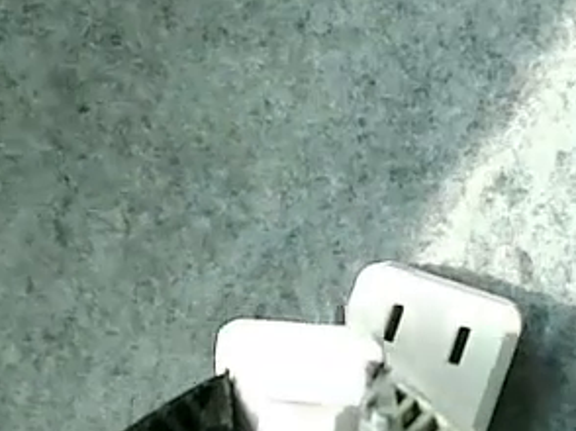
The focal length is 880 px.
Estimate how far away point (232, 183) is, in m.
0.186
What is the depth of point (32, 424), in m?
0.194
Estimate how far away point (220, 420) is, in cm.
11.6
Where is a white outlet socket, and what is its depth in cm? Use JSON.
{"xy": [437, 335], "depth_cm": 15.8}
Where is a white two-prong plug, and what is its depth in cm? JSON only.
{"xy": [285, 383], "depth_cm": 12.2}
